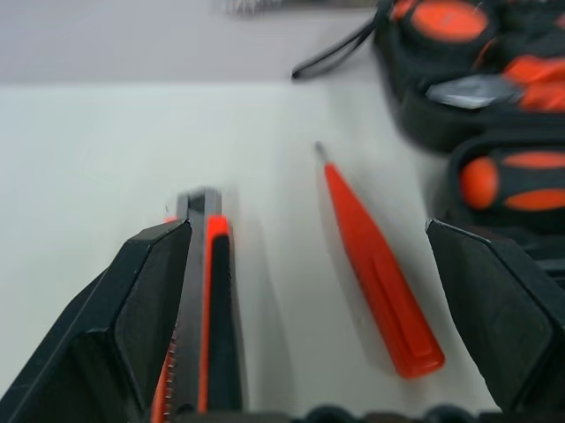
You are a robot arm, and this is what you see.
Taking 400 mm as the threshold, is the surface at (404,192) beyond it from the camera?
no
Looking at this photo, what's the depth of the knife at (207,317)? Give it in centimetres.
13.2 cm
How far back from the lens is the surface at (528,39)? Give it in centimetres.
21.5 cm
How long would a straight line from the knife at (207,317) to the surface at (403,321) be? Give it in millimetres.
73 mm
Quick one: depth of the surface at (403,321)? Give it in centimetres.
12.8 cm
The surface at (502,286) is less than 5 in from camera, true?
yes
